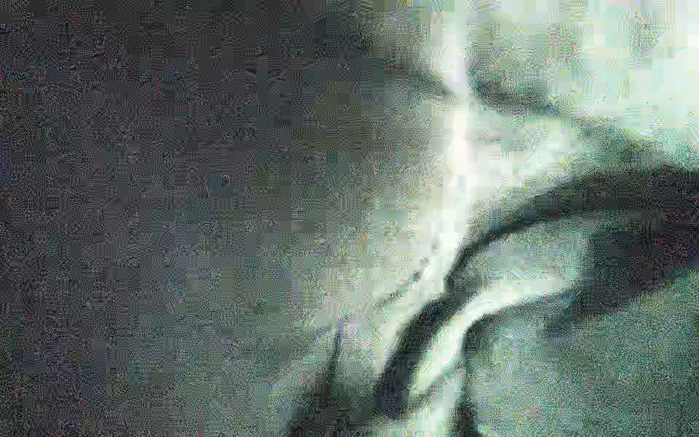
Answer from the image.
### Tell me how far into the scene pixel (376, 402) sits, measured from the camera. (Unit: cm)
6.4

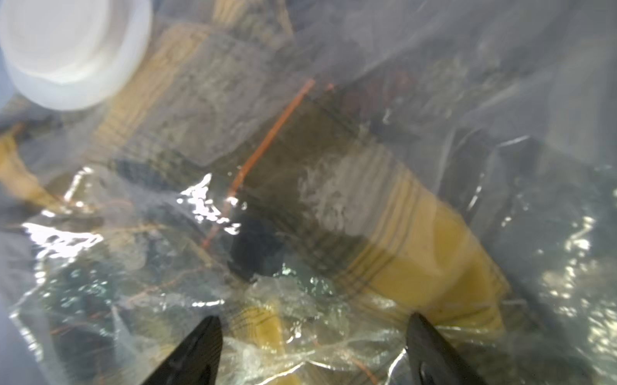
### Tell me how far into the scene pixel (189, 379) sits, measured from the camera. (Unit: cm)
7.4

